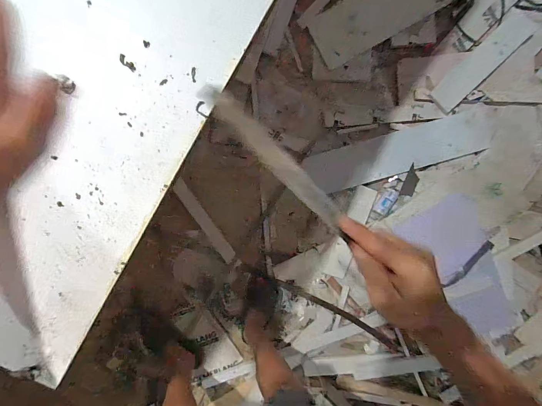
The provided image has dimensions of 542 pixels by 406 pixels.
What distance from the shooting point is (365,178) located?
110.8 cm

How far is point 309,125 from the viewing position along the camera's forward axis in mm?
1074

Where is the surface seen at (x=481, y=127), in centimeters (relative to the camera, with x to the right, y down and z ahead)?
(75.6, -27.3, 107.0)

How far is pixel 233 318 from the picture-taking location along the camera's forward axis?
1.115m

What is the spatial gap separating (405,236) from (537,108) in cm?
77.6

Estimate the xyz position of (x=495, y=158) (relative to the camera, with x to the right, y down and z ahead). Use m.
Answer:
(0.807, -0.159, 1.068)

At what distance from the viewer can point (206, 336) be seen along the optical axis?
110.8 centimetres

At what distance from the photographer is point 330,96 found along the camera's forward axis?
3.445 feet

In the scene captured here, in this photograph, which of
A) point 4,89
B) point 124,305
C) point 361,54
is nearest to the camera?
point 4,89

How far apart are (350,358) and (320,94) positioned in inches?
39.96

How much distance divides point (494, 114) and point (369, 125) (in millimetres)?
433

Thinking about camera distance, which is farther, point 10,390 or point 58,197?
point 10,390

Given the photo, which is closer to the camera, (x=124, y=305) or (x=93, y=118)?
(x=93, y=118)

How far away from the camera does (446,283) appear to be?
1.231 meters

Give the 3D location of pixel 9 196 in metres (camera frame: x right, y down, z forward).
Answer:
(-0.243, -0.006, 0.277)

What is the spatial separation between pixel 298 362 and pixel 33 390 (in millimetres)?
1005

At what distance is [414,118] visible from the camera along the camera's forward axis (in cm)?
108.9

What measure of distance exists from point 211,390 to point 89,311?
1030 mm

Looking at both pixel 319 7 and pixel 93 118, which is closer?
pixel 93 118

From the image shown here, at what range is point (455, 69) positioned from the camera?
1074mm

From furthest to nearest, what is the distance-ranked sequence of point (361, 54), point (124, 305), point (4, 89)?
point (124, 305)
point (361, 54)
point (4, 89)

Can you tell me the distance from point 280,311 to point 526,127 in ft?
3.542

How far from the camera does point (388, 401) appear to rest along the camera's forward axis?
3.927ft
